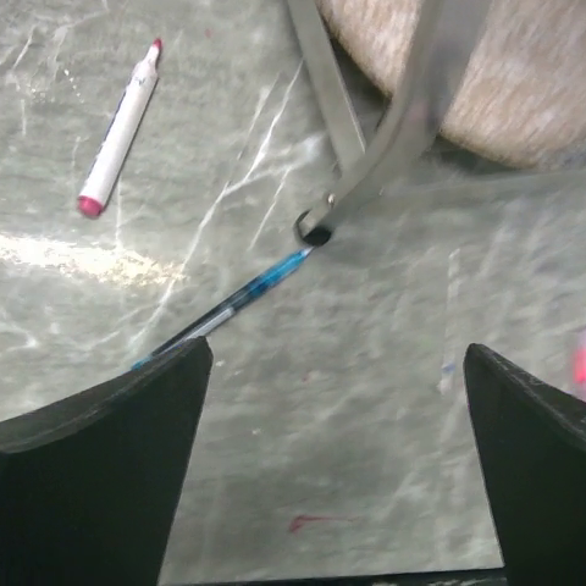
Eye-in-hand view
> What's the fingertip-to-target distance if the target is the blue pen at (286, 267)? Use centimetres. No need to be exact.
15 centimetres
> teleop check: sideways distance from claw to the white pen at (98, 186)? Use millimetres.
left by 133 millimetres
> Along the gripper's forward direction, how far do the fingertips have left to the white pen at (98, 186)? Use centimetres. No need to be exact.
12 centimetres
